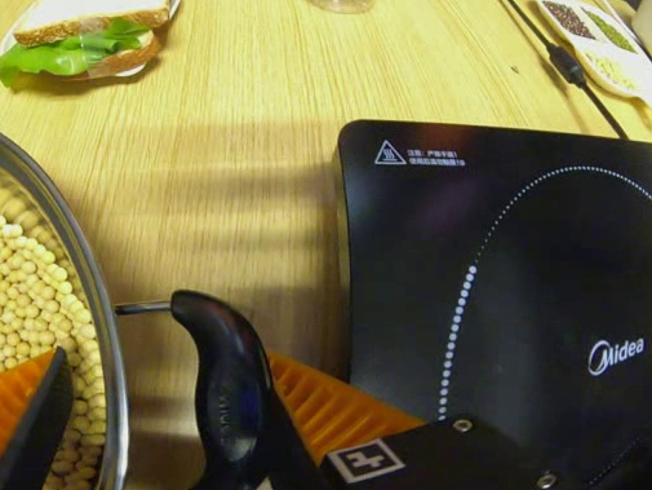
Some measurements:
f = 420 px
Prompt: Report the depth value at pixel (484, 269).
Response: 16.4 cm.

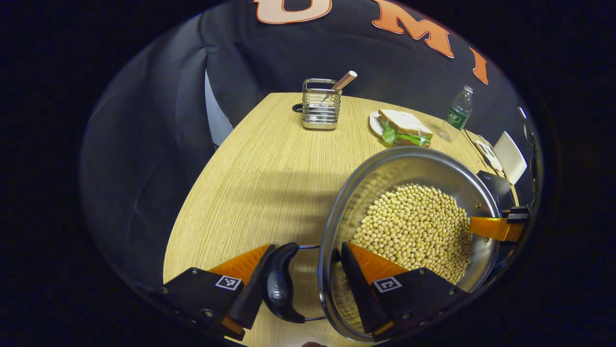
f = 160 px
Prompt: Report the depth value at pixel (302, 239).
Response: 16.3 cm.

